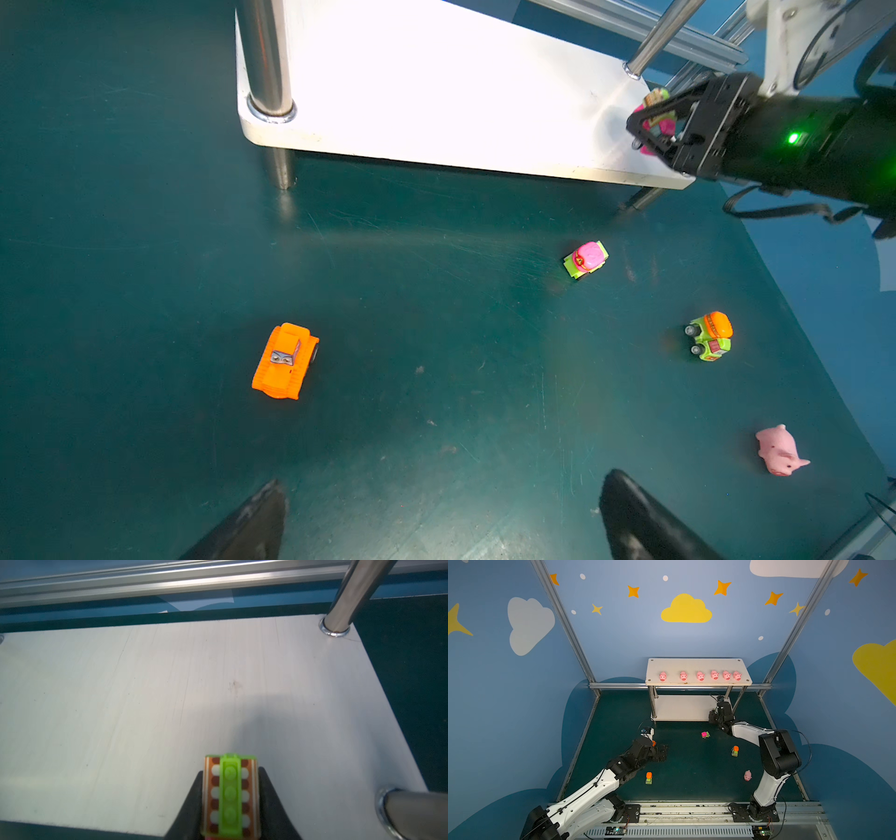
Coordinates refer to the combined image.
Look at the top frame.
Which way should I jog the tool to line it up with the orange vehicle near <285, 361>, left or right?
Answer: Left
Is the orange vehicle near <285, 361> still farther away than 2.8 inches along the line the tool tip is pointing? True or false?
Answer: True
